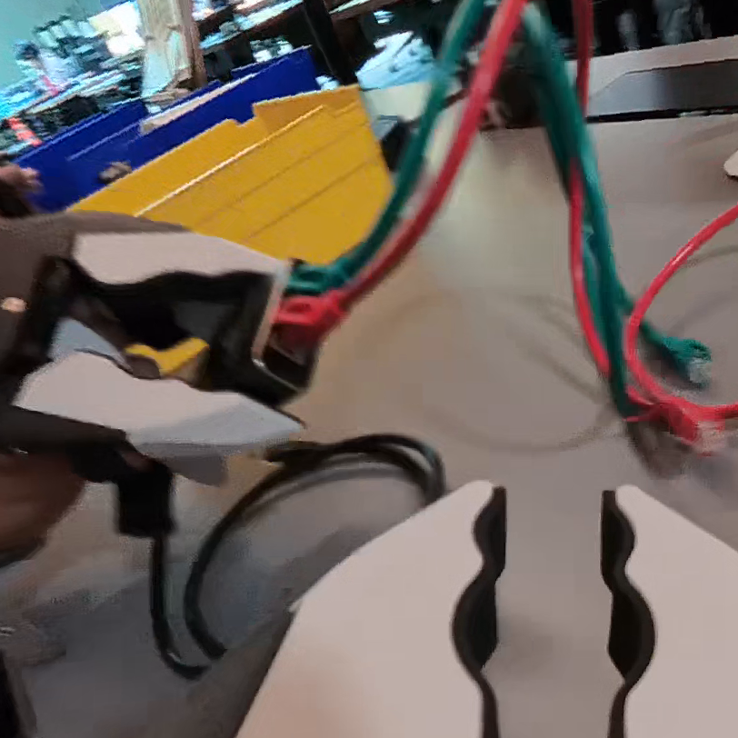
Give me the depth of the spot at (214, 15). Approximately 462.7 cm.
How much distance lies between the yellow bin near (271, 189) and the spot at (214, 15), point to point? Approximately 433.1 cm.
Could you work out the distance between the spot at (699, 713) and the spot at (213, 529)? Approximately 35.8 cm.
Say the depth of the yellow bin near (271, 189). Approximately 64.5 cm.
the camera and the spot at (424, 219) less than 10 cm apart? (Y/N) N.
